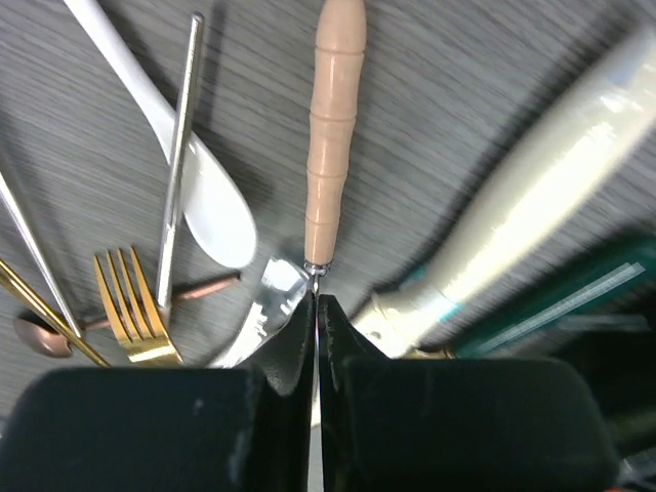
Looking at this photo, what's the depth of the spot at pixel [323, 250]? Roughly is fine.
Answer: about 13 cm
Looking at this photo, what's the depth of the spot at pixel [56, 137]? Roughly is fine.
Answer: about 12 cm
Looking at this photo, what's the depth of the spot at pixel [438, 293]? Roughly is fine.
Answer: about 14 cm
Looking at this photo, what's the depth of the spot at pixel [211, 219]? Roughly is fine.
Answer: about 13 cm
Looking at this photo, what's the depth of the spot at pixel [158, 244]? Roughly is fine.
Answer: about 15 cm
